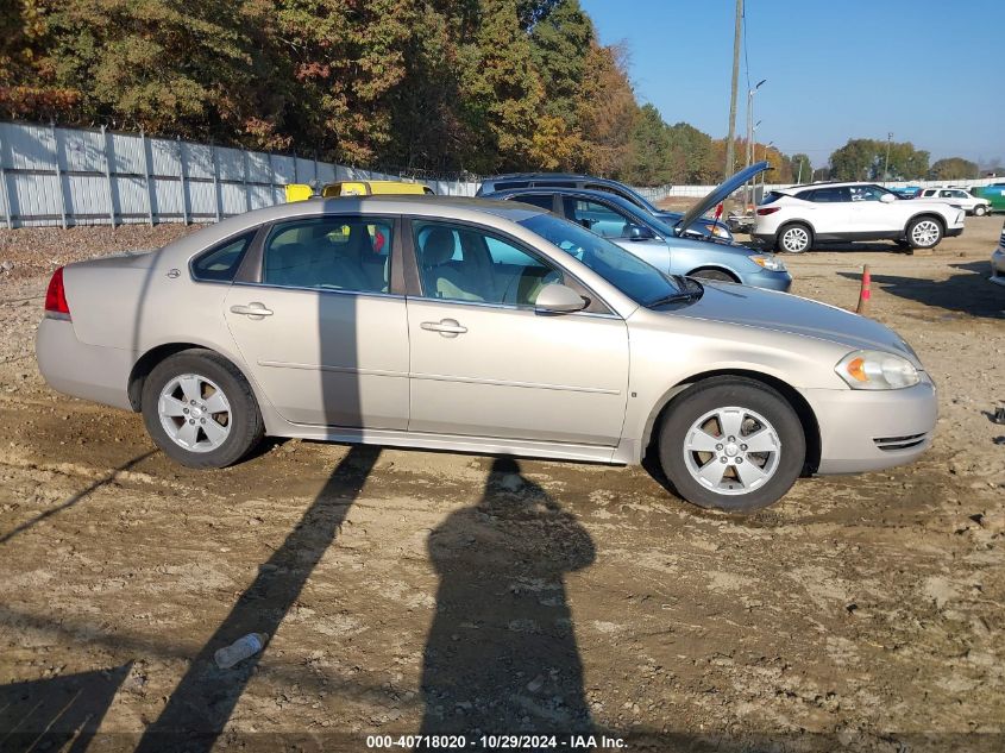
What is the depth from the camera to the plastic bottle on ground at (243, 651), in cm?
308.4
